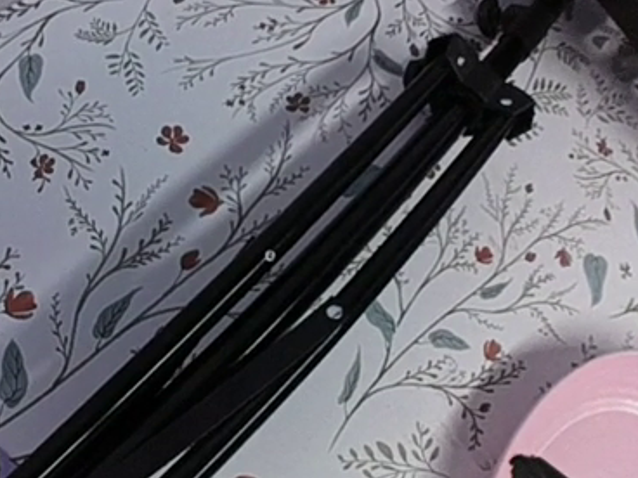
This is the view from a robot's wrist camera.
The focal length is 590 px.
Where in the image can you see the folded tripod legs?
(276, 314)
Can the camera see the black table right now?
no
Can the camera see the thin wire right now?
no
